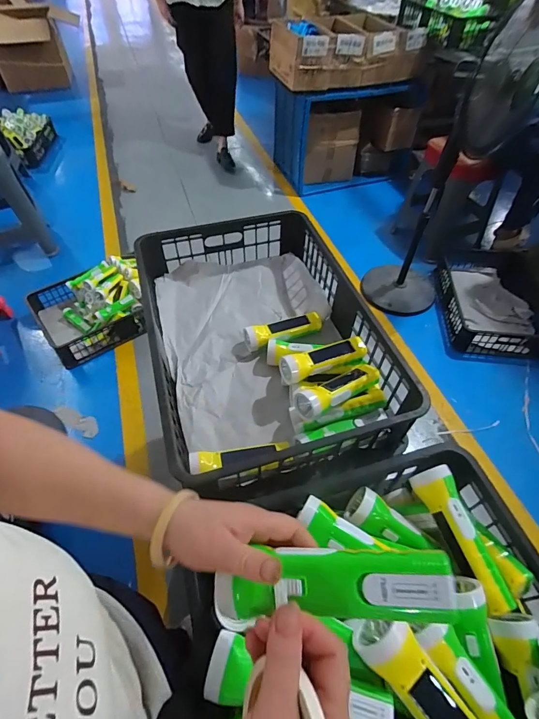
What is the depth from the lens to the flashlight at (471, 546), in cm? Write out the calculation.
Opposite edges: (426, 470), (500, 616)
Actual span across the line of sight ~ 20.3 cm
Span in the image = sqrt((500 - 426)**2 + (616 - 470)**2) = 164 px
Focal length ~ 370 px
Depth = focal length * actual span / span in the image = 370 * 20.3 / 164 = 45.8 cm
